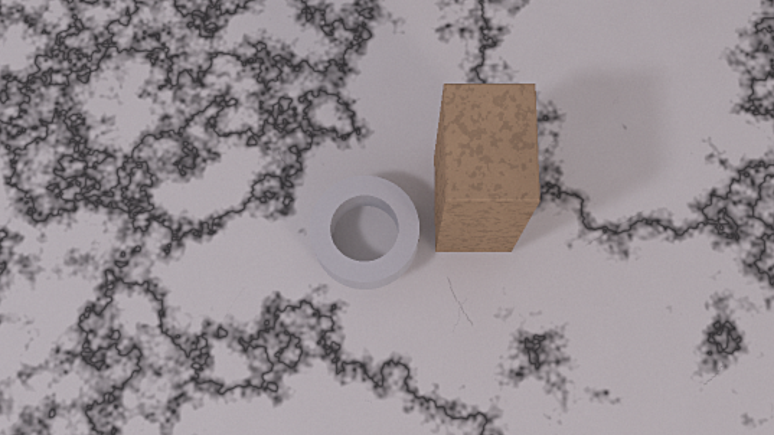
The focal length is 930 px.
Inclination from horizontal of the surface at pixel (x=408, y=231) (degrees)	0
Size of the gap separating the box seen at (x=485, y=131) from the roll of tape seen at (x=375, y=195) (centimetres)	0.8
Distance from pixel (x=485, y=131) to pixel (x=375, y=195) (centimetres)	8.6
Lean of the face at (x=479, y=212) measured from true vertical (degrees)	0
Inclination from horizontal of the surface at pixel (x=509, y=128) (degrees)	0
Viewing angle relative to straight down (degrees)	15
